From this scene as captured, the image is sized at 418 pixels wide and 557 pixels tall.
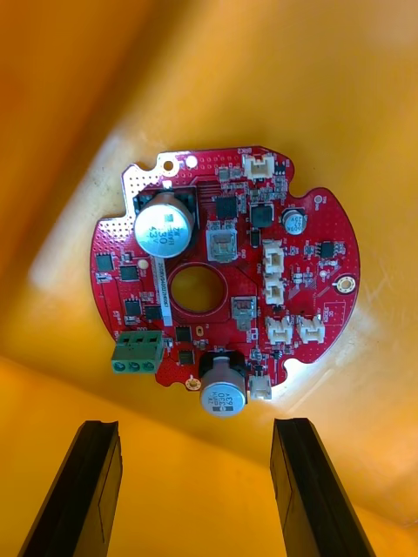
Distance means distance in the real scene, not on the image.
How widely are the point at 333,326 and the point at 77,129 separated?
0.106 meters

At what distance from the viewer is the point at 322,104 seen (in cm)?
10.6

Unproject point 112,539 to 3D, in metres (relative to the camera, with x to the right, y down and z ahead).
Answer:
(-0.028, 0.085, 0.107)

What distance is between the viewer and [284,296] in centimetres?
11.8

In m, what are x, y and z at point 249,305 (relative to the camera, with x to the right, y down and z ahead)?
(0.017, 0.012, 0.116)

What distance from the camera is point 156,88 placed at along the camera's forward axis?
0.329ft

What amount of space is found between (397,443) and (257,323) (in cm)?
12.1

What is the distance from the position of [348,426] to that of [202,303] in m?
0.107

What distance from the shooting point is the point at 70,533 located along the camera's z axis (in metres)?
0.071

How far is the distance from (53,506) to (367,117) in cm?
13.8

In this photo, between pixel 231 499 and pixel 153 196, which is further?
pixel 231 499

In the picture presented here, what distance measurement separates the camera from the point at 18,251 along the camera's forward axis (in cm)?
11.6

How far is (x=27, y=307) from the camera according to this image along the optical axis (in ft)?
0.411

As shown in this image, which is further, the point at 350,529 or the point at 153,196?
the point at 153,196

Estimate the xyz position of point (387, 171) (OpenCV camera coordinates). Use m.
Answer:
(0.064, -0.034, 0.116)

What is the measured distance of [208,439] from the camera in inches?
6.34

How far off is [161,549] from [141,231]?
0.347 feet

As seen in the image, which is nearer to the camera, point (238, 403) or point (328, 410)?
point (238, 403)

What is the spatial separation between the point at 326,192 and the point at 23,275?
0.344 ft

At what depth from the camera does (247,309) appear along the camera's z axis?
0.117 metres

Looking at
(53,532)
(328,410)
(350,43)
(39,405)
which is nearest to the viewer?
(53,532)

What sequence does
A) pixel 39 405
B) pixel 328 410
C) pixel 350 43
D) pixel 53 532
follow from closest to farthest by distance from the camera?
pixel 53 532 → pixel 350 43 → pixel 39 405 → pixel 328 410

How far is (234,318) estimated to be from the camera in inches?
4.82
